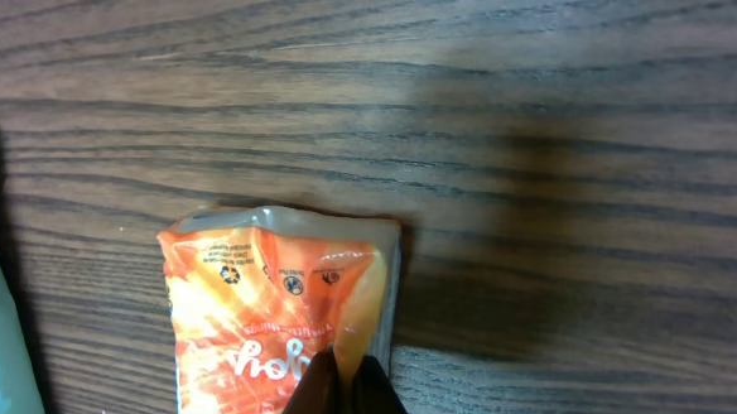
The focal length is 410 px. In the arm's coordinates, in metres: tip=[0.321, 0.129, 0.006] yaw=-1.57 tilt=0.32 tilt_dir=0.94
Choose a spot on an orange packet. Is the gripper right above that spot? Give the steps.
Orange packet: pixel (280, 273)
Spot straight below the gripper: (350, 375)
Error right in the image ≈ -0.015 m
Error up in the image ≈ 0.025 m
Image right, in the arm's axes = (cos(yaw), sin(yaw)) = (cos(-1.57), sin(-1.57)) = (0.001, -1.000)
Image up, in the arm's axes = (-sin(yaw), cos(yaw)) = (1.000, 0.001)
Move = error right * image right + error up * image up = -0.015 * (0.001, -1.000) + 0.025 * (1.000, 0.001) = (0.025, 0.015) m
Target = tip + move = (0.321, 0.129) + (0.025, 0.015) = (0.346, 0.144) m
Length of the move = sqrt(0.025^2 + 0.015^2) = 0.029 m
Lined up (within 0.02 m)? 0.029 >= 0.02, so no
